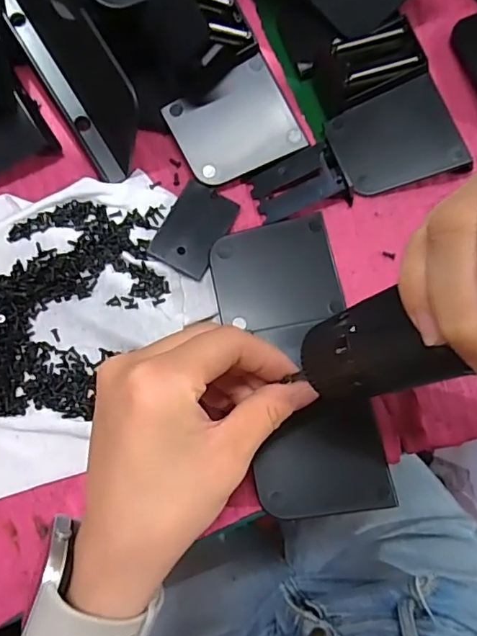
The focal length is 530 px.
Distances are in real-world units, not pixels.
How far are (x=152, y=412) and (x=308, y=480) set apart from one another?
0.386 feet

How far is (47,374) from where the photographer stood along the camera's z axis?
0.992 feet

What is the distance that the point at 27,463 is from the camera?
0.293 metres

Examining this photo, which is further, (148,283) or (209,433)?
(148,283)

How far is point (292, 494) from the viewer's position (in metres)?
0.272

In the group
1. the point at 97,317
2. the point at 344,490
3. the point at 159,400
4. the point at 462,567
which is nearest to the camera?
the point at 159,400

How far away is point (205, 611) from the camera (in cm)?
48.6

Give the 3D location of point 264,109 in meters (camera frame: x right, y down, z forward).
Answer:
(0.015, -0.128, 0.327)

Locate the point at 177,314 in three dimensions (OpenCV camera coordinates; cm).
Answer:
(-3.6, -0.2, 31.0)

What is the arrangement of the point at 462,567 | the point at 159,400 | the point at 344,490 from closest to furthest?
1. the point at 159,400
2. the point at 344,490
3. the point at 462,567

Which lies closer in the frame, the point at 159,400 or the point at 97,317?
the point at 159,400

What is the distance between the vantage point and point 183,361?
203mm

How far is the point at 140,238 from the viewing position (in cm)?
32.3

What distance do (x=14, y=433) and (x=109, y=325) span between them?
82mm

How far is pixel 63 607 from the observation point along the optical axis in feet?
0.666

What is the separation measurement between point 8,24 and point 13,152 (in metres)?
0.080

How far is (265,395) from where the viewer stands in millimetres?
234

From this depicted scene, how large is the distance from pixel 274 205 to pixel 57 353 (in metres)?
0.159

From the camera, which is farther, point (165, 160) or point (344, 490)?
point (165, 160)

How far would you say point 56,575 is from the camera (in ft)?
0.690

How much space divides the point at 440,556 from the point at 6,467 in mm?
385

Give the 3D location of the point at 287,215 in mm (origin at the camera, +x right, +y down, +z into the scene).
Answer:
(30, -63, 328)

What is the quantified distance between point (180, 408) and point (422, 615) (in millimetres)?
325
